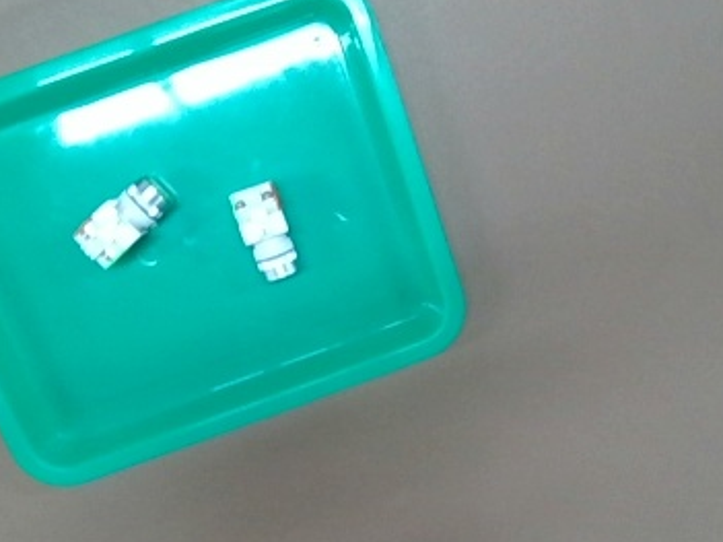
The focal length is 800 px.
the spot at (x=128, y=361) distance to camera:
57.3 cm
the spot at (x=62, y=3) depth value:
53.8 cm
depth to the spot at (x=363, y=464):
59.8 cm
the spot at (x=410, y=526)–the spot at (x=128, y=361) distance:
24.8 cm
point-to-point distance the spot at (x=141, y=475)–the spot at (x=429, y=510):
22.1 cm
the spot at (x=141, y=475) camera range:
58.4 cm
